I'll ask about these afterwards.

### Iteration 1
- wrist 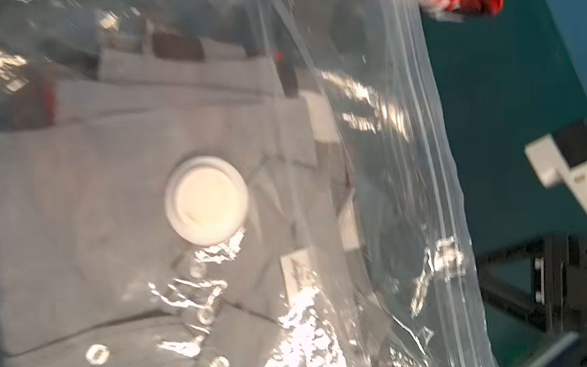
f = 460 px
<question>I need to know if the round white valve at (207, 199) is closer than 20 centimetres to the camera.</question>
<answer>no</answer>
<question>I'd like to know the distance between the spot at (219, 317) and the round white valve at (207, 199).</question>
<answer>About 6.7 centimetres.</answer>
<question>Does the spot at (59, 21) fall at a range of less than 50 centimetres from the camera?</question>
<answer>yes</answer>
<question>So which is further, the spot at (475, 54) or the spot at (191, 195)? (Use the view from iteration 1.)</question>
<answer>The farther one is the spot at (475, 54).</answer>
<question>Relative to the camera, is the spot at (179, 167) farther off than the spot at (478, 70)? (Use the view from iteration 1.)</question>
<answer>no</answer>

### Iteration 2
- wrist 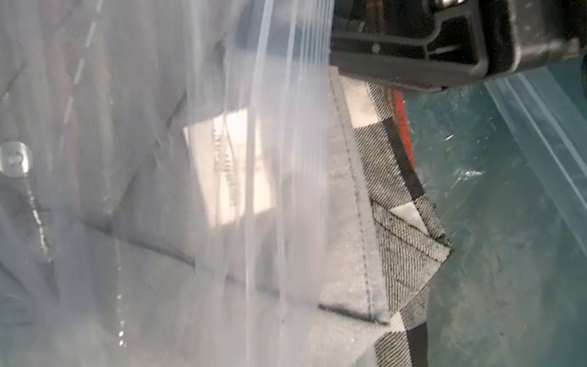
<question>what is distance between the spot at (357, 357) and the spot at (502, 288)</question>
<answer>Around 11.8 centimetres, point to point.</answer>

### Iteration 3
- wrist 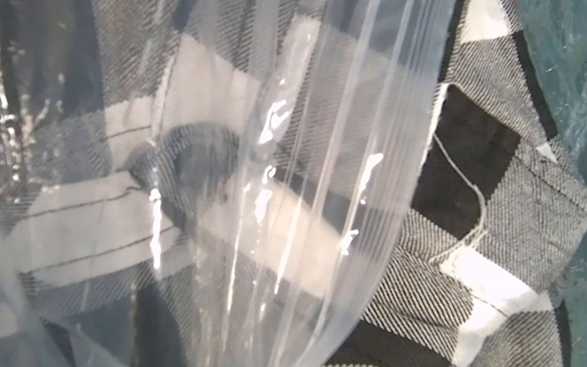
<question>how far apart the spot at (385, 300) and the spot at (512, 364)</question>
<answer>Best guess: 5.7 centimetres.</answer>
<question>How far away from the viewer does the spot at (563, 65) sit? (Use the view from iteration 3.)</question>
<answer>Depth: 16.8 centimetres.</answer>
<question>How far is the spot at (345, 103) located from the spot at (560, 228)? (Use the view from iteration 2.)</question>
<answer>I'd say 16.1 centimetres.</answer>
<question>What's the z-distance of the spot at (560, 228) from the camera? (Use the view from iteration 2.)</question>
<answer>Roughly 26.9 centimetres from the viewpoint.</answer>
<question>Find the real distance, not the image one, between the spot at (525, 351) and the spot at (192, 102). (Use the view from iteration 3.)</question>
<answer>Best guess: 13.8 centimetres.</answer>
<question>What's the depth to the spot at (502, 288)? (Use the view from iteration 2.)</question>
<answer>Its depth is about 26.4 centimetres.</answer>
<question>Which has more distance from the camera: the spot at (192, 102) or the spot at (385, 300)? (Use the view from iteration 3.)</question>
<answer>The spot at (385, 300).</answer>
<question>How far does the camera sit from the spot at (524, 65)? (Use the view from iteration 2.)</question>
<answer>Looks like 13.5 centimetres.</answer>
